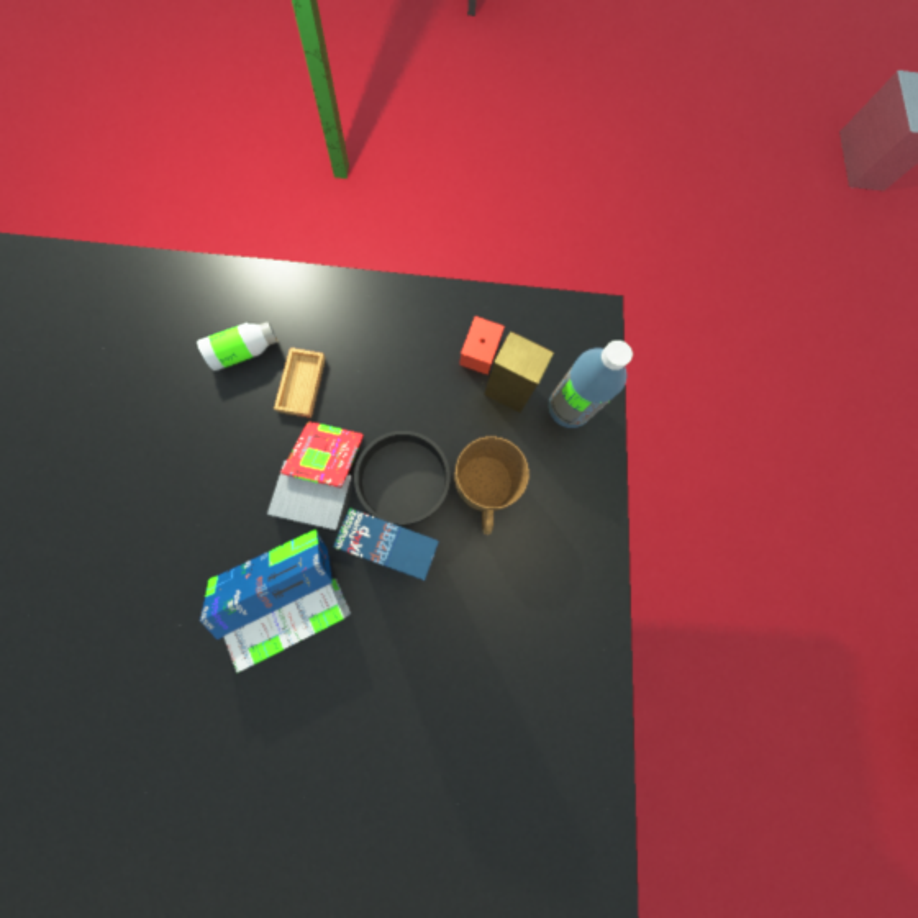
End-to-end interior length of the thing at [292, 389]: 8.7 centimeters
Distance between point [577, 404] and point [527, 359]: 9.1 centimeters
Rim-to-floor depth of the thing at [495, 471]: 7.5 centimeters
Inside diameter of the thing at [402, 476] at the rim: 11.8 centimeters
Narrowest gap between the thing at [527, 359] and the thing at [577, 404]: 3.0 centimeters
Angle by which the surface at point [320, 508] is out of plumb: 90°
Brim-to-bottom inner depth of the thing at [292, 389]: 1.1 centimeters
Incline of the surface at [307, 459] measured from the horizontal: 25°
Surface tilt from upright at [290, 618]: 90°
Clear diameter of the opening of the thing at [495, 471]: 9.0 centimeters
